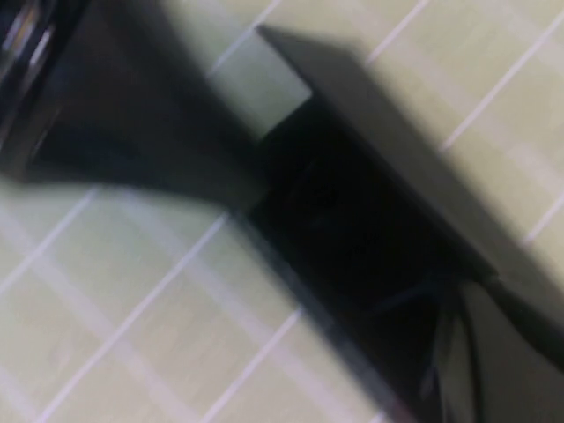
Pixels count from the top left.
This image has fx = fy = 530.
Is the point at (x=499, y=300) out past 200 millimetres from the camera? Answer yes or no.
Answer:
No
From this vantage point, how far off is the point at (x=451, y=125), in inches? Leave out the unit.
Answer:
8.6
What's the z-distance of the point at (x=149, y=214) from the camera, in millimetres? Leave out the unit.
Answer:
220
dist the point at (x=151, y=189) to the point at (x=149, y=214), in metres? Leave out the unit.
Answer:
0.066
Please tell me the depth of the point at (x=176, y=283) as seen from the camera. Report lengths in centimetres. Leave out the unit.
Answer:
21.4
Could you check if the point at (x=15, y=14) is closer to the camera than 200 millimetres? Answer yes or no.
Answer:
Yes
